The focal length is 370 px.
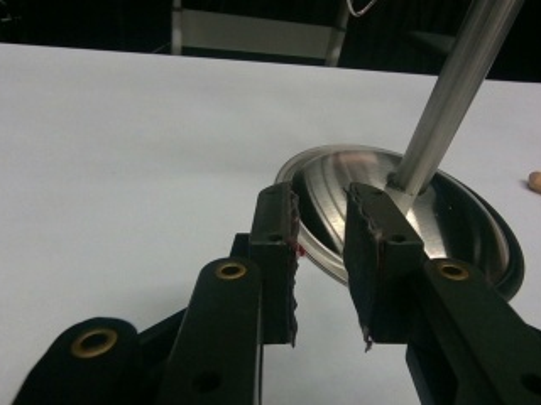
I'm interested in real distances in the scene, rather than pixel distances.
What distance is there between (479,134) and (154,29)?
6.028 feet

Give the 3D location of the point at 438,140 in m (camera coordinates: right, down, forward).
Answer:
(0.087, -0.032, 0.186)

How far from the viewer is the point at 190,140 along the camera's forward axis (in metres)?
0.248

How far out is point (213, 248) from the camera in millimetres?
175

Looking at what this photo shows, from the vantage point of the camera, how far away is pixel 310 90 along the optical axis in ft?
1.179

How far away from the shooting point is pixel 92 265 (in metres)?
0.156

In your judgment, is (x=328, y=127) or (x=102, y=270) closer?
(x=102, y=270)

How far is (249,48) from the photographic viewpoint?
1631 mm

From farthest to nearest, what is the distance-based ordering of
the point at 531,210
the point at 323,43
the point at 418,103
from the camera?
the point at 323,43
the point at 418,103
the point at 531,210

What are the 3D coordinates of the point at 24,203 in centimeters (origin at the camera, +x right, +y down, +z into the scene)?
(-11.7, 0.0, 17.8)

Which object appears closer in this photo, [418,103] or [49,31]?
[418,103]

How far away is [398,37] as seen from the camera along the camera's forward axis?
2023 millimetres

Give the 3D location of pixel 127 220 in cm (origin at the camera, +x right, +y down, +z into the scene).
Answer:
(-6.9, 0.9, 18.1)

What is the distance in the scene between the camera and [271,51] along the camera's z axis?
1.657 m

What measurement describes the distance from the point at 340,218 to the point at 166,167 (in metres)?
0.106

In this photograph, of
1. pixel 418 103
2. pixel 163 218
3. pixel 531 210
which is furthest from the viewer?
pixel 418 103

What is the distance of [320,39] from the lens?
1.665m

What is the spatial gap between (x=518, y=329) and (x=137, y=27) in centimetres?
206.0

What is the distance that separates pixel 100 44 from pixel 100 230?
63.88 inches

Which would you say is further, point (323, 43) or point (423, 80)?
point (323, 43)

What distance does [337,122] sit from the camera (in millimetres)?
310

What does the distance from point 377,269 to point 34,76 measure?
1.019ft

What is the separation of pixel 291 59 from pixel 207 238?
1683 millimetres
